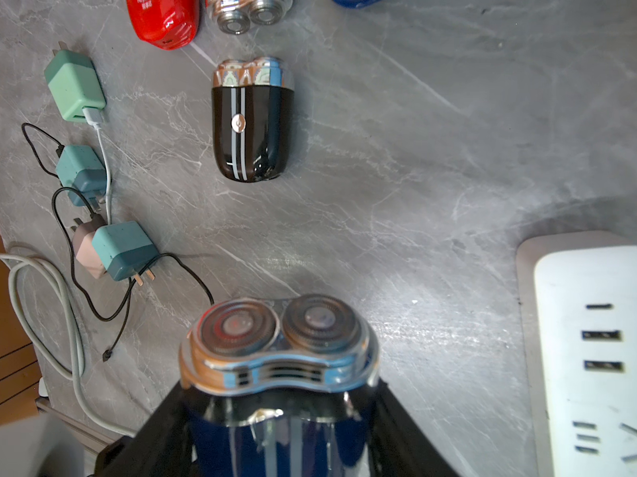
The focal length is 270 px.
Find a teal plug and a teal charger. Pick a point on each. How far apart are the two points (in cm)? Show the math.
Teal plug: pixel (69, 73), depth ≈ 23.9 cm
Teal charger: pixel (79, 169), depth ≈ 26.0 cm
Offset across the image ≈ 7.6 cm
Depth offset = 26.0 − 23.9 = 2.1 cm
Distance = √(offset across the image² + depth offset²) = √(7.6² + 2.1²) = 7.9 cm
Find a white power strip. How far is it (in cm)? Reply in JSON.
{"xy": [592, 280], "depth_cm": 11.7}
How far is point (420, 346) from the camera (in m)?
0.178
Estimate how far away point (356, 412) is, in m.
0.067
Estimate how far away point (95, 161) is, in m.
0.275
